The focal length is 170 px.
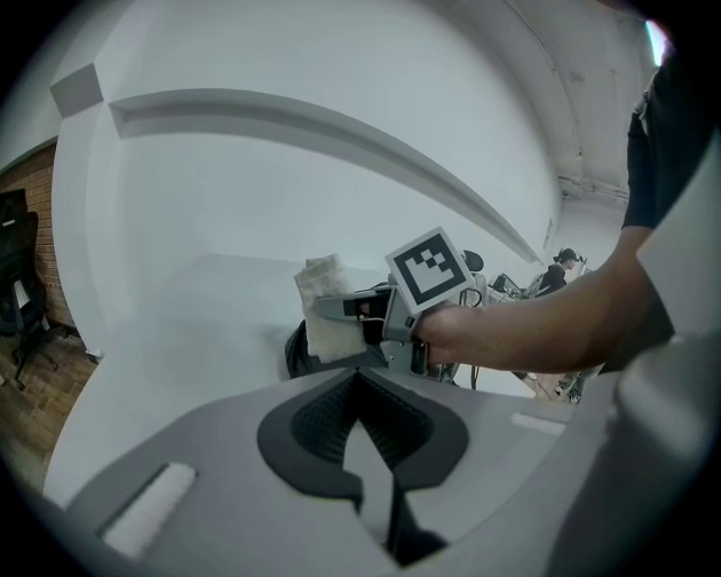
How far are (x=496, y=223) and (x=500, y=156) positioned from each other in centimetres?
66.3

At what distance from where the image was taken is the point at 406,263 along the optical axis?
6.28 inches

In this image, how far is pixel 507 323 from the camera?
14.0 centimetres

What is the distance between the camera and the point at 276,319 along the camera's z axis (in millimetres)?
422

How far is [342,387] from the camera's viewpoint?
91 millimetres

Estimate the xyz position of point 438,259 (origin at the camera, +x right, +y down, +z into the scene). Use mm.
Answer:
(72, -27, 149)

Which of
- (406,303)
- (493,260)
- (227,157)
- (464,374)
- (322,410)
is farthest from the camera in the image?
(493,260)

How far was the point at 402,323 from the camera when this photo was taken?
16.3 centimetres

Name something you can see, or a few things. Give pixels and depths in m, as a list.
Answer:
- cloth (332, 339): 0.237 m
- backpack (295, 352): 0.293 m

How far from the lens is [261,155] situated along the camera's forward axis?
24.11 inches

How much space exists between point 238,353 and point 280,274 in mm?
458

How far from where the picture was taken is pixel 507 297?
1.600 m

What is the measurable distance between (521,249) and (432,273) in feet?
9.365

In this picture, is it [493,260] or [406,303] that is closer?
[406,303]

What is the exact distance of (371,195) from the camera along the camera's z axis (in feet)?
2.938

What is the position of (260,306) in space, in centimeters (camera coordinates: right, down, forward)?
(-28.8, 5.2, 45.6)

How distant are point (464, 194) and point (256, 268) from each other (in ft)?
4.736

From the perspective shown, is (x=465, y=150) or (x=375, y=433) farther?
(x=465, y=150)
